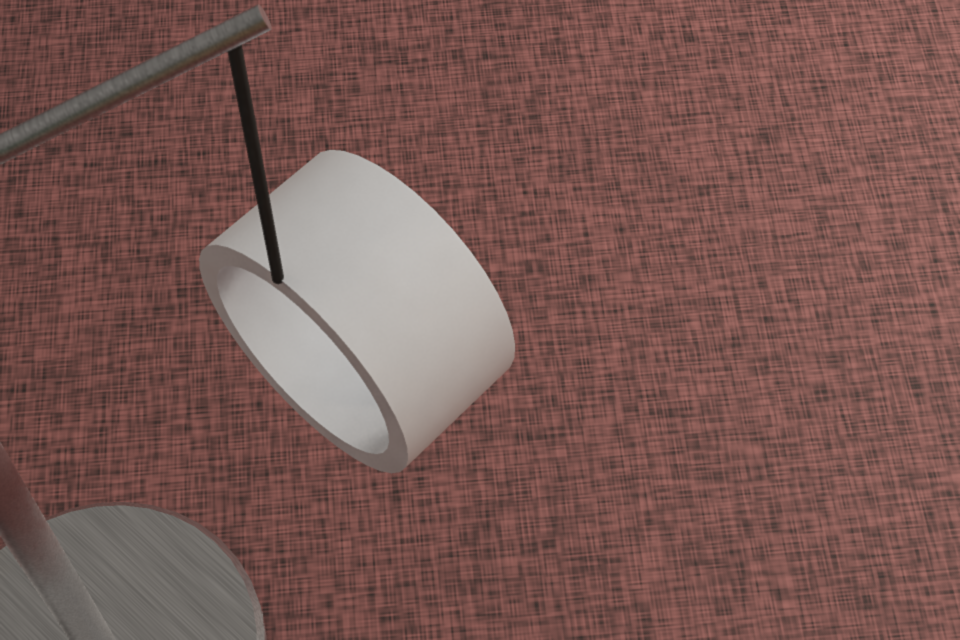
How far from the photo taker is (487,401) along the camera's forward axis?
71.7cm

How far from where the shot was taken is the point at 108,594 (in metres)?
0.65

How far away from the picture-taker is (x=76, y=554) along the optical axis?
0.66 metres

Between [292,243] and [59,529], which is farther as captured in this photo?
[59,529]

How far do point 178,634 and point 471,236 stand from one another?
239mm

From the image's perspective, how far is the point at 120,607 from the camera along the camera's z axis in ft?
2.14

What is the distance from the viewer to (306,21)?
2.717 ft

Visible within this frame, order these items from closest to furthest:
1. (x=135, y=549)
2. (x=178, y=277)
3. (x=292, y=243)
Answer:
(x=292, y=243)
(x=135, y=549)
(x=178, y=277)

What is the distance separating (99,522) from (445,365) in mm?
268

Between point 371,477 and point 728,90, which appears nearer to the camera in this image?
point 371,477

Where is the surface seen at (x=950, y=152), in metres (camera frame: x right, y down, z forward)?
(0.238, -0.085, 0.791)

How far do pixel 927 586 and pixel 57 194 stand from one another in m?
0.45

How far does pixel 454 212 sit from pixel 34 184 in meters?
0.21

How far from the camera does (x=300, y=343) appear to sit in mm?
526

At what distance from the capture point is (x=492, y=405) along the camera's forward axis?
0.72m

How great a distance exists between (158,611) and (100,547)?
39mm

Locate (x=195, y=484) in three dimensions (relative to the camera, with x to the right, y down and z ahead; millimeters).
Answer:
(-126, 73, 695)

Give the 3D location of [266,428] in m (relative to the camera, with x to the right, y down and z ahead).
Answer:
(-0.097, 0.049, 0.709)

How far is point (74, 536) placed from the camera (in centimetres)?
66.7

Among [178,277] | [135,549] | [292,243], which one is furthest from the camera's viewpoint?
[178,277]

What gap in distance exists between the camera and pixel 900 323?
741mm

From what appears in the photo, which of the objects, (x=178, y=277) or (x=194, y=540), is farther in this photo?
(x=178, y=277)

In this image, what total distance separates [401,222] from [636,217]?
12.88 inches
